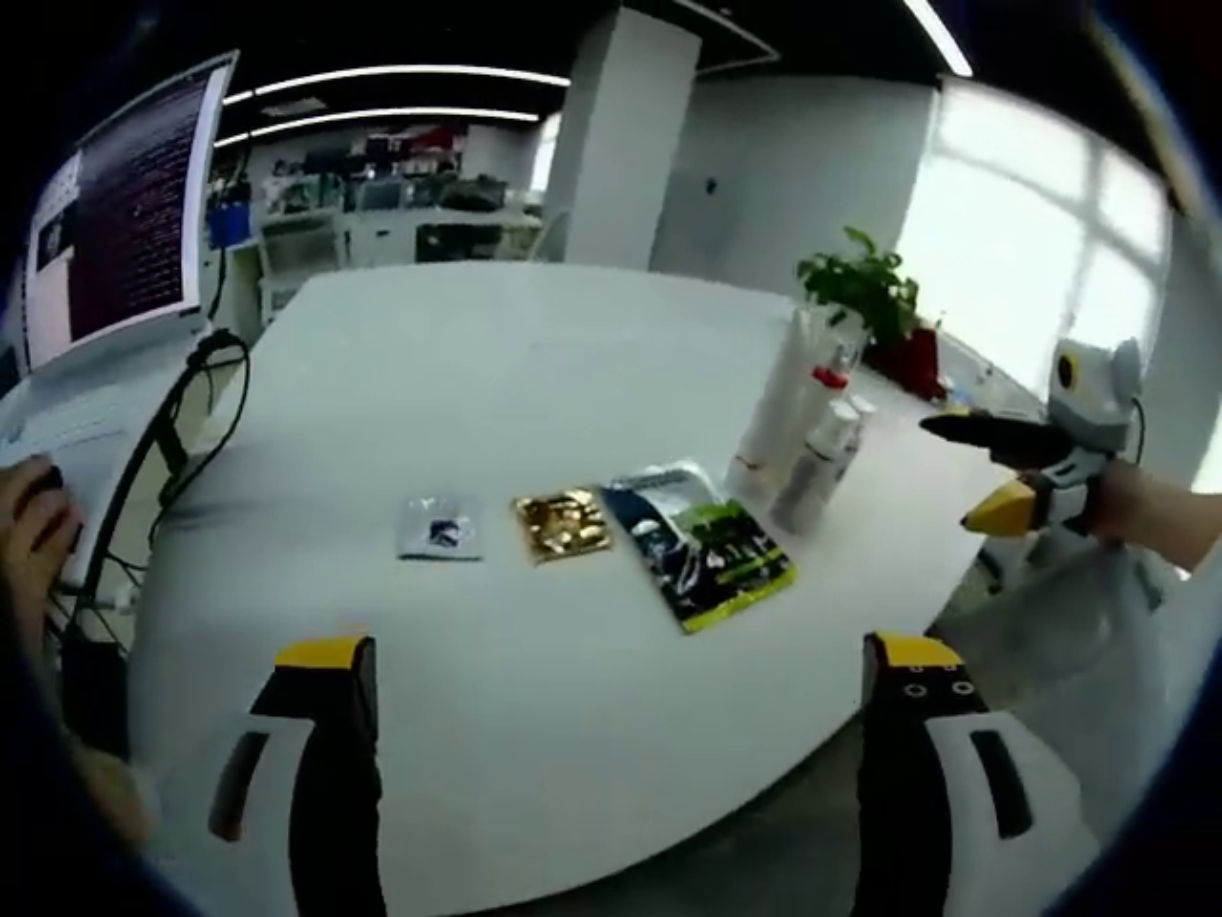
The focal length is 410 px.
Assess: is the gold foil packet narrow enough for a finger spread of 4 inches? yes
Which way along the image's horizontal axis does the white bottle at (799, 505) need to go to meet the gold foil packet? Reply with left or right. left
